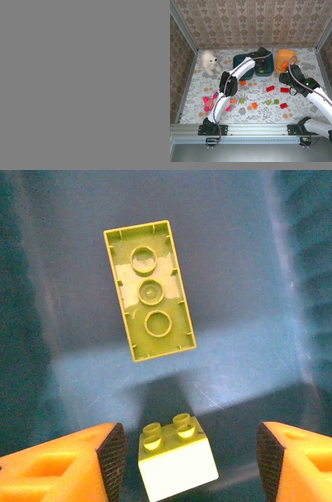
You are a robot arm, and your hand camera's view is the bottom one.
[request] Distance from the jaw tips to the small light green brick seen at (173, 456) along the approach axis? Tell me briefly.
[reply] Roughly 0.012 metres ahead of the tips.
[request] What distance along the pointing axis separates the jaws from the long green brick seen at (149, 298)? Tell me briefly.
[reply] About 0.055 metres, forward only.
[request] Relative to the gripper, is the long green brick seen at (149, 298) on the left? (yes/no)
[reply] Yes
